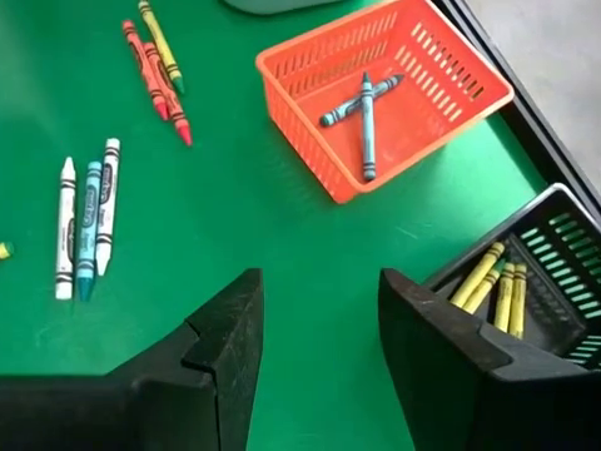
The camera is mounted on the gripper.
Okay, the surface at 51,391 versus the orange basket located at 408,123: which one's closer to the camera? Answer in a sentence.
In this photo, of the surface at 51,391 and the orange basket located at 408,123, the one closer to the camera is the surface at 51,391.
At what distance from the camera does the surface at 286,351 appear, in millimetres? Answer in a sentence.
The estimated depth of the surface at 286,351 from the camera is 250 mm.
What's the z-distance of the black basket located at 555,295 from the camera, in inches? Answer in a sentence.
From where the picture was taken, the black basket located at 555,295 is about 11.8 in away.
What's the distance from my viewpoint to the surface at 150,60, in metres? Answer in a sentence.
Seen from the camera, the surface at 150,60 lies at a depth of 0.295 m.
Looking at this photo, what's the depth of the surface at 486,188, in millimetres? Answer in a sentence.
Relative to the camera, the surface at 486,188 sits at a depth of 326 mm.
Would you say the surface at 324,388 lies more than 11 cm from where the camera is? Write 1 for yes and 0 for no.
1
